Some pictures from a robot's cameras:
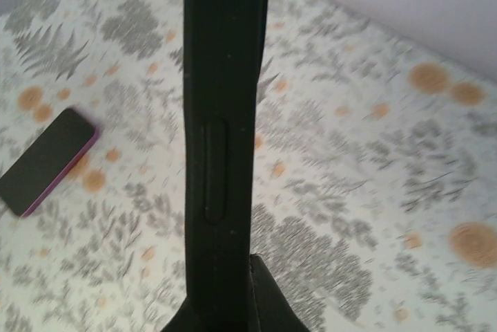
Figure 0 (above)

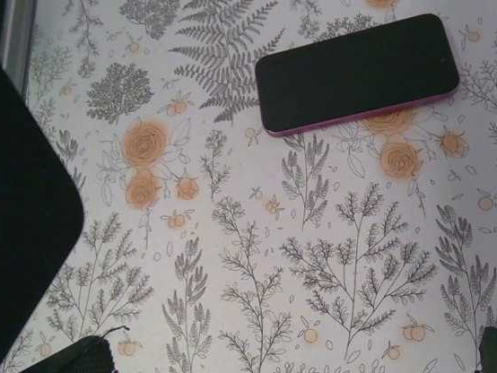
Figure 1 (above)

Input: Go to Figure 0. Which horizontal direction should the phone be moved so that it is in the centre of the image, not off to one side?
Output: right
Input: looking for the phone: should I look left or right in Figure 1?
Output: right
